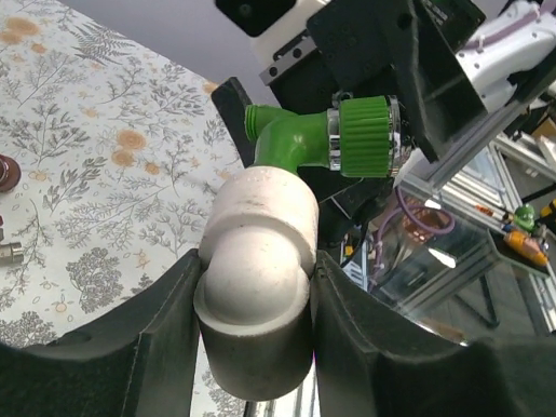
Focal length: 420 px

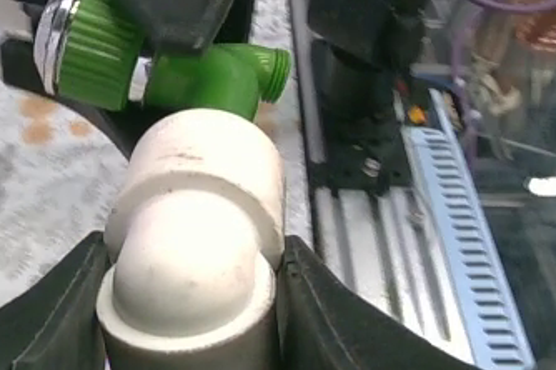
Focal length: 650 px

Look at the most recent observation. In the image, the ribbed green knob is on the left.
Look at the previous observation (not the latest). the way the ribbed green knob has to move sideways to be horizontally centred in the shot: left.
